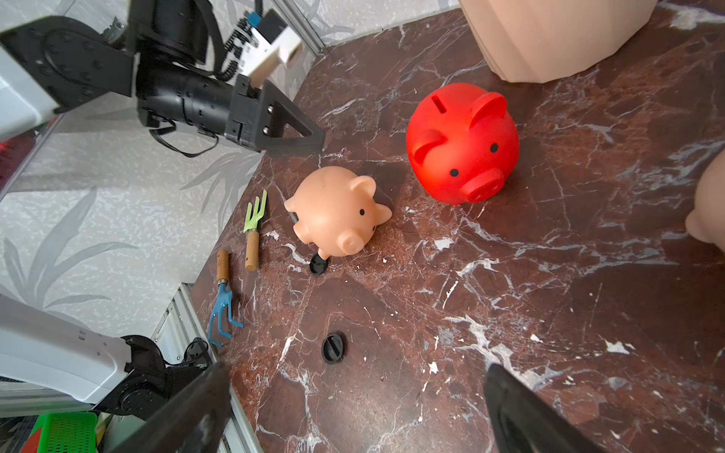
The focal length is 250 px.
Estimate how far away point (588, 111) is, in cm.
26.0
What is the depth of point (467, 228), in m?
0.290
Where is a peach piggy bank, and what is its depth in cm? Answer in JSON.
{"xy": [338, 211], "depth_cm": 29.0}
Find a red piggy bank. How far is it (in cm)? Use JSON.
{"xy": [461, 137], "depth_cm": 22.2}
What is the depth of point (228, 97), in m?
0.286
